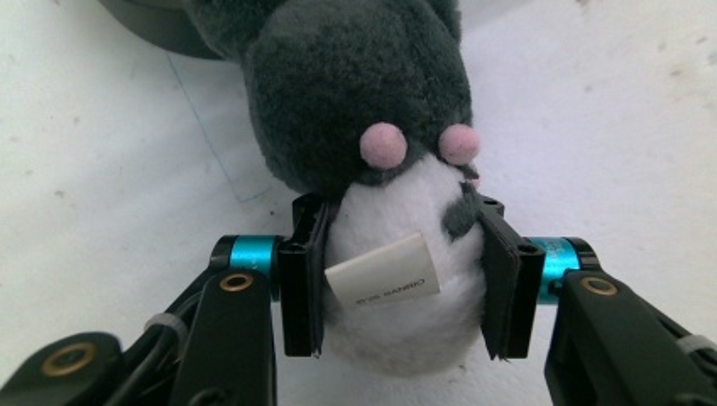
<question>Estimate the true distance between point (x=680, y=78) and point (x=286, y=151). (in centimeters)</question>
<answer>16.1</answer>
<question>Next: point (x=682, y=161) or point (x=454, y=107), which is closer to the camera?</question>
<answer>point (x=454, y=107)</answer>
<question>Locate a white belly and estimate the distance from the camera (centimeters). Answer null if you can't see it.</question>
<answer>(x=398, y=330), 7.5 cm</answer>
